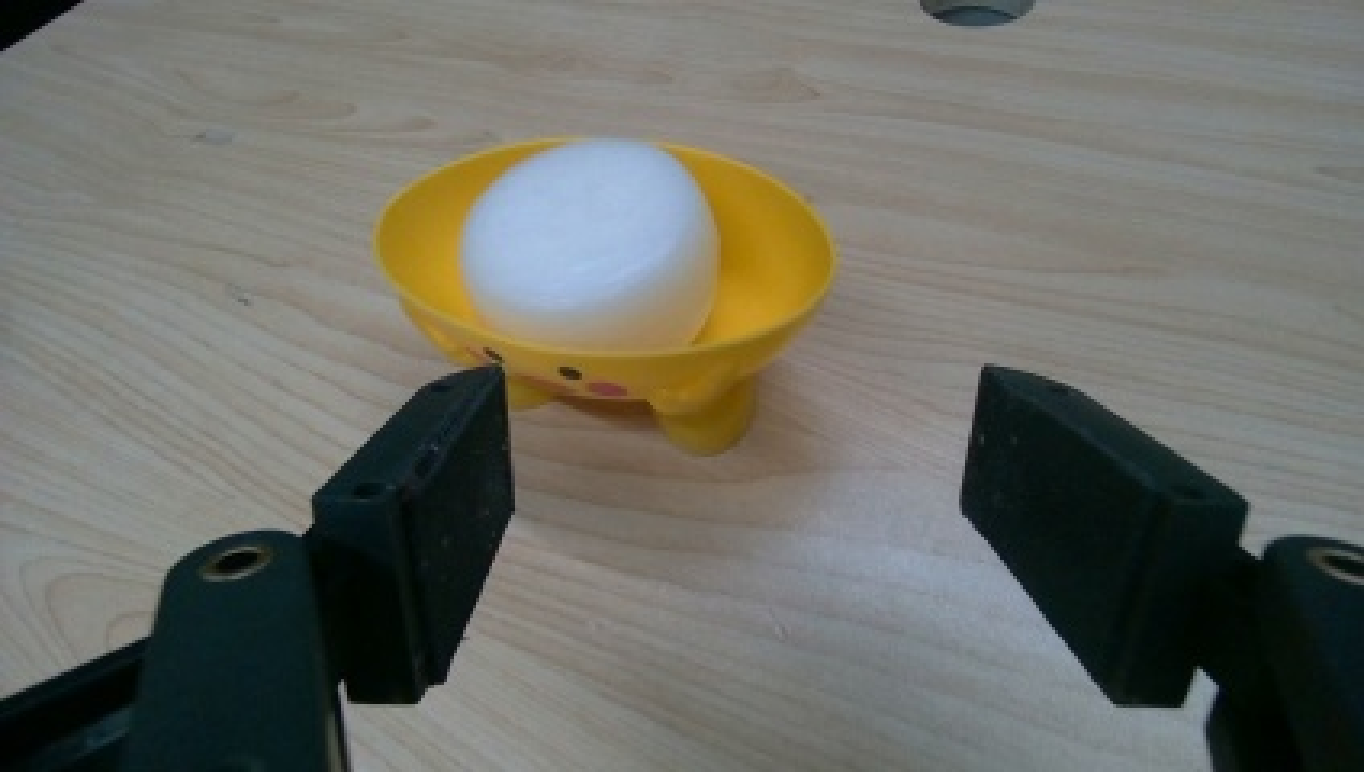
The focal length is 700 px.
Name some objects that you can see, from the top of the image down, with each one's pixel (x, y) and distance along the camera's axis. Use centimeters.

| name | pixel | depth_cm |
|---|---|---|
| white egg-shaped object | [606, 242] | 16.6 |
| yellow bowl | [776, 265] | 18.7 |

